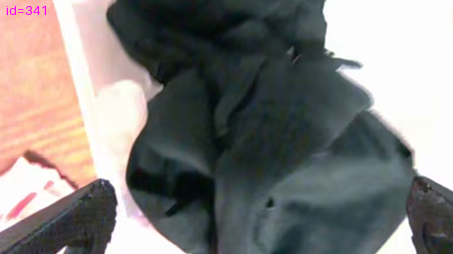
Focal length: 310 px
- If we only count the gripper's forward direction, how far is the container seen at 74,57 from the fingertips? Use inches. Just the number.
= 8.5
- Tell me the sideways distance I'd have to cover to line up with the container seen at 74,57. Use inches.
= 7.1 to the left
